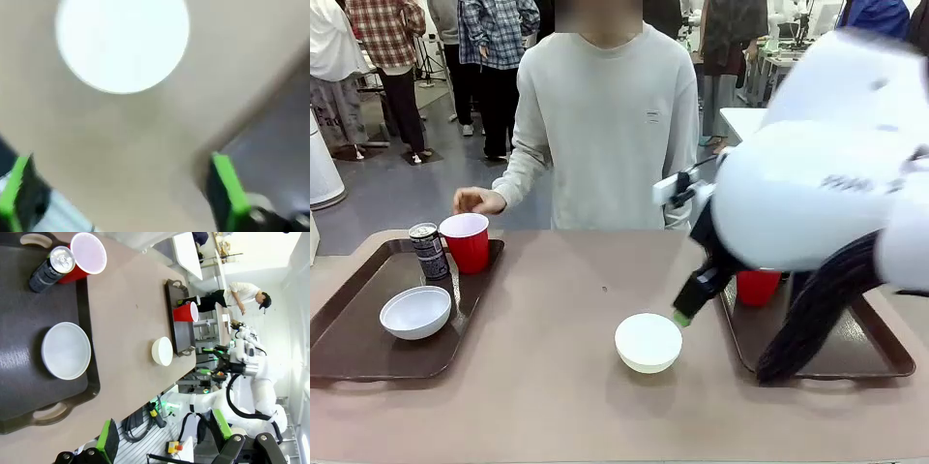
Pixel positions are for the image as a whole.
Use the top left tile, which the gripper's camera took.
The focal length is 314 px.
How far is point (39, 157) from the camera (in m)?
0.327
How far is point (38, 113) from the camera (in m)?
0.324
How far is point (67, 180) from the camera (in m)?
0.328
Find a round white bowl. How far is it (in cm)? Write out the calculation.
Pixel: (123, 27)
Edges: (55, 27), (189, 27)
Size in the image = 189 - 55 = 134 px
Actual size ≈ 11.5 cm
Depth = focal length · actual size / size in the image = 314 · 11.5 / 134 = 26.9 cm
